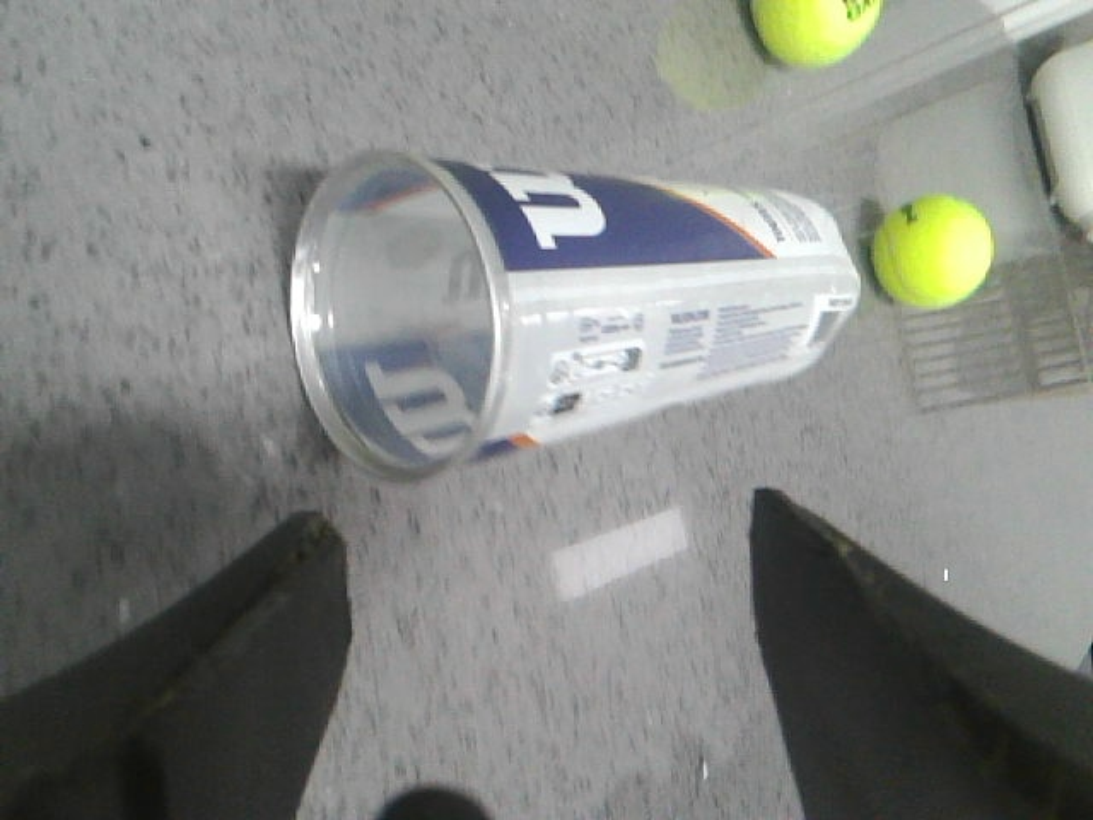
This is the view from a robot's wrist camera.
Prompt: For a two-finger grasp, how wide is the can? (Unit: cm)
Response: Approx. 6.8 cm

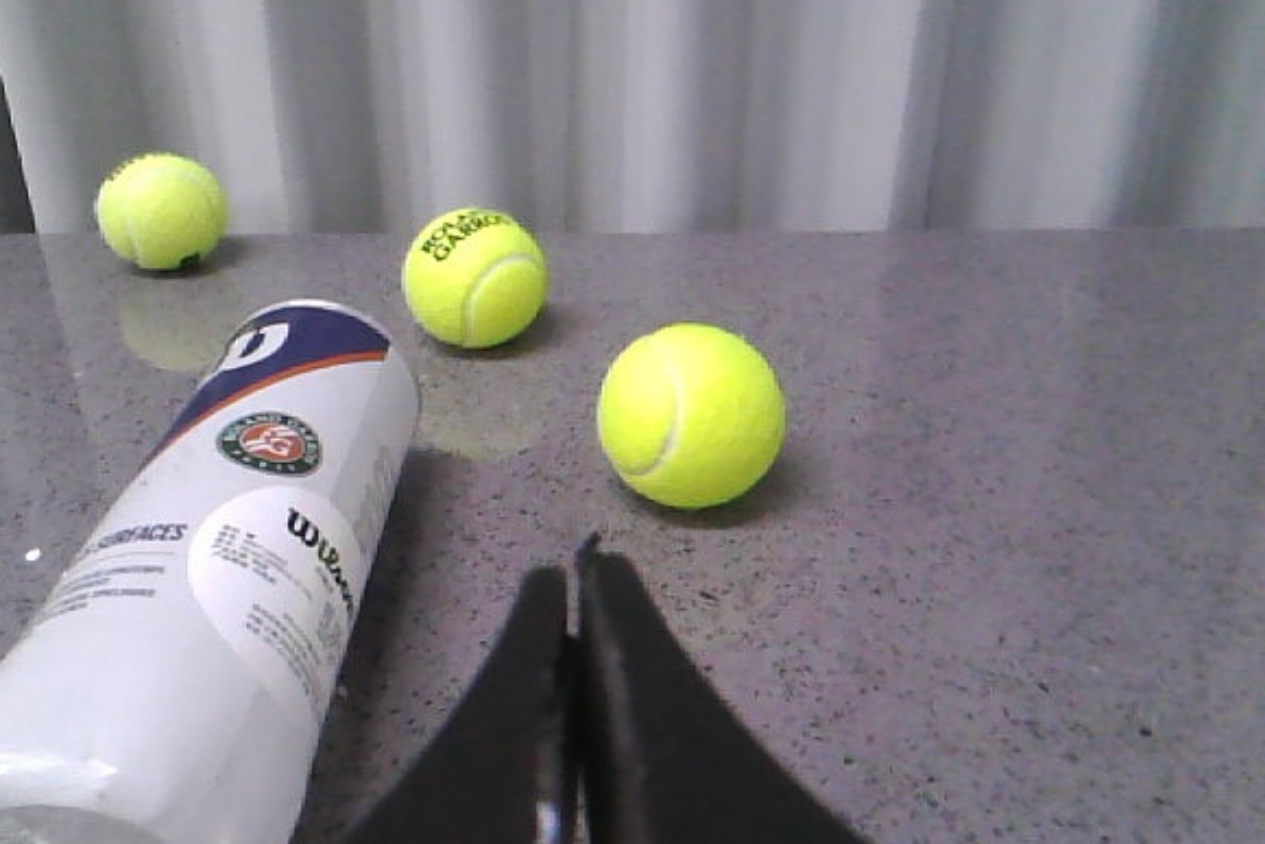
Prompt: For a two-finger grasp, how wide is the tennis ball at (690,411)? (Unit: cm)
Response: Approx. 6.3 cm

